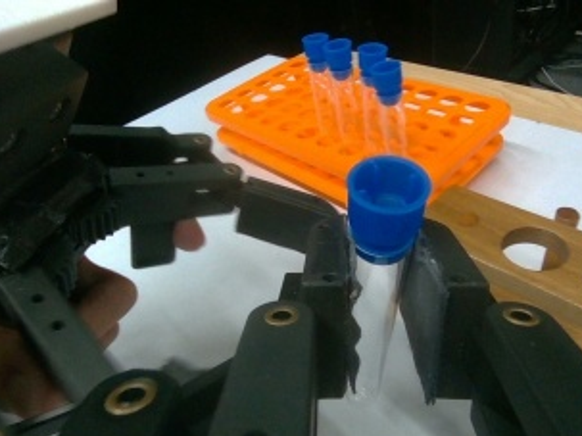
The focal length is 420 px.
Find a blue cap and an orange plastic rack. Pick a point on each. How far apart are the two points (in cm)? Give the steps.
Blue cap: pixel (388, 181), depth ≈ 7.3 cm
Orange plastic rack: pixel (264, 114), depth ≈ 35.6 cm
Difference across the image ≈ 11.4 cm
Depth difference = 35.6 - 7.3 = 28.3 cm
Distance = √(difference across the image² + depth difference²) = √(11.4² + 28.3²) = 30.5 cm
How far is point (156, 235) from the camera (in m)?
0.169
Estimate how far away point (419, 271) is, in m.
0.085
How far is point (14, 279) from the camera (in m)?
0.110
